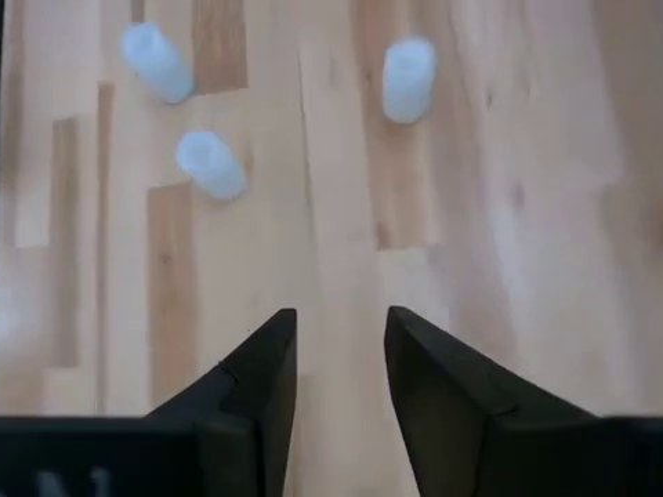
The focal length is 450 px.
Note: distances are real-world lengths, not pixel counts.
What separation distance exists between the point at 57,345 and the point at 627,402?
41.4 centimetres

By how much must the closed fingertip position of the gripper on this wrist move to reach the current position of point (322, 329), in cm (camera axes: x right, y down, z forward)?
(-0.9, 4.0, 21.9)

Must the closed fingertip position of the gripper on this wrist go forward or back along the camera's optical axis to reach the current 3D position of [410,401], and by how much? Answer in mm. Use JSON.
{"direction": "back", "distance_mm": 22}

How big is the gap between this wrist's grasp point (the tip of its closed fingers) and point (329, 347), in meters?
0.222

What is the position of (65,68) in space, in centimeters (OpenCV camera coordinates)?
(-24.4, -16.5, 39.3)

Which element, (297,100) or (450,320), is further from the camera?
(297,100)

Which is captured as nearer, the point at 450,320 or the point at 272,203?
the point at 450,320

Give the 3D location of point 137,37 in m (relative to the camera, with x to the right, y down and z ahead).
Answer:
(-0.143, -0.155, 0.321)

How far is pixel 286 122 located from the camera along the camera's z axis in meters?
0.362

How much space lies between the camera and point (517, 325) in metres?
0.318

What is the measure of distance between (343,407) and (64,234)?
0.268 metres

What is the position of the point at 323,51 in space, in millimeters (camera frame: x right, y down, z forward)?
(-7, -162, 371)

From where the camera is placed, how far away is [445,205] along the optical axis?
1.108ft

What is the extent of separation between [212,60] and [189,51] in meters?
0.023

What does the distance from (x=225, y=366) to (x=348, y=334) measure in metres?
0.258

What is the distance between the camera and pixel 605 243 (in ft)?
1.059

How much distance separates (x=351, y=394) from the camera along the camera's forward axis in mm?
318

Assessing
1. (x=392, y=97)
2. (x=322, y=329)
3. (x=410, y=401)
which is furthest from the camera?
(x=322, y=329)

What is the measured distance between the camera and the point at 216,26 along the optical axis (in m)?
0.386

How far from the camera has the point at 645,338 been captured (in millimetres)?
309

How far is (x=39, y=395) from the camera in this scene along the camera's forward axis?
33.7cm

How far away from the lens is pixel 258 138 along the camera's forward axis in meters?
0.362

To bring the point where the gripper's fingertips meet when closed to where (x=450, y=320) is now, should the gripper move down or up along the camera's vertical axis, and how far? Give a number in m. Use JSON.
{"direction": "down", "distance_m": 0.032}

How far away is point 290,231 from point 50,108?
25.3cm

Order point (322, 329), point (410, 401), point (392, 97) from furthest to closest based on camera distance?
1. point (322, 329)
2. point (392, 97)
3. point (410, 401)

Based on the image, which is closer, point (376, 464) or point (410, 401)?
point (410, 401)

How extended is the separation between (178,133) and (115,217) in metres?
0.088
